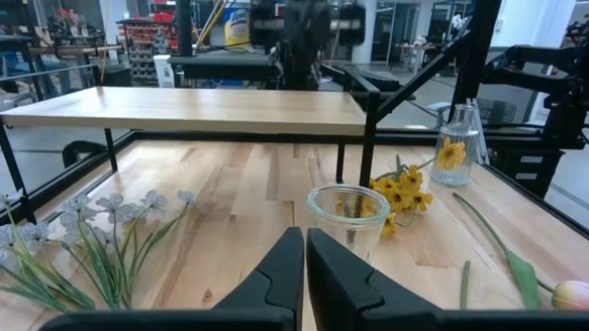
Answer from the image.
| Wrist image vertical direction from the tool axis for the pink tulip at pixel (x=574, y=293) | Down |
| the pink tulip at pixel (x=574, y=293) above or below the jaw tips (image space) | Below |
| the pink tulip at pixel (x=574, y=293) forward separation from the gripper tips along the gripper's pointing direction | 14 cm |
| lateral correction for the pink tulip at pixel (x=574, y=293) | 25 cm right |
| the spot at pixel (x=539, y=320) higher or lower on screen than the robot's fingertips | Lower |
